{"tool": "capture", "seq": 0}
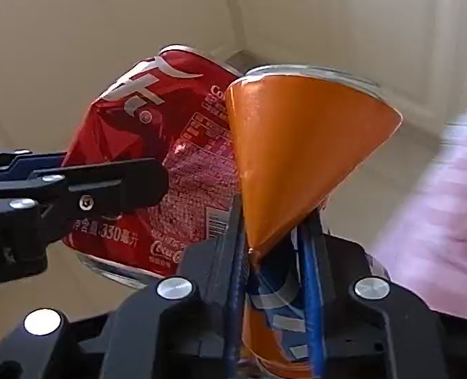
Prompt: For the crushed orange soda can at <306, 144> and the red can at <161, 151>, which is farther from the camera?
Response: red can

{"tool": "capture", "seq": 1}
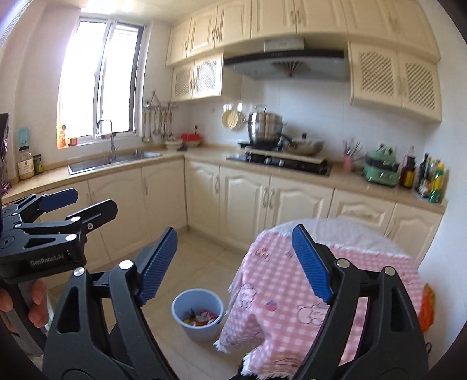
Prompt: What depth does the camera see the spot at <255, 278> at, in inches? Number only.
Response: 14.7

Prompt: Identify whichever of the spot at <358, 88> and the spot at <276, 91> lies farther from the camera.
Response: spot at <276, 91>

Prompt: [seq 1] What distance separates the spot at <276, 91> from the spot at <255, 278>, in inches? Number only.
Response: 62.0

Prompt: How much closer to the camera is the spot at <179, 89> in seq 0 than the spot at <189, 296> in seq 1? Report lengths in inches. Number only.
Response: 23.0

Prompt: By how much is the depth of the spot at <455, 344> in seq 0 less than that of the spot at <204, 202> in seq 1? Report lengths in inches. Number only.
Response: 56.9

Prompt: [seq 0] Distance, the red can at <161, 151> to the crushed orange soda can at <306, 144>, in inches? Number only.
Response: 3.6

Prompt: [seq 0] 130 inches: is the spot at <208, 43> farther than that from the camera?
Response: no

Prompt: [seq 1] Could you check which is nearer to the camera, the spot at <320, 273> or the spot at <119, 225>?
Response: spot at <320, 273>

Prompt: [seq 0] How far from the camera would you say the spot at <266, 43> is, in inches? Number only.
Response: 53.9

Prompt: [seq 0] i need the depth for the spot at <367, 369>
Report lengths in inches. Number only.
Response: 2.9

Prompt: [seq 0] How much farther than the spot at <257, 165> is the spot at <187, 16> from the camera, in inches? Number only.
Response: 45.5

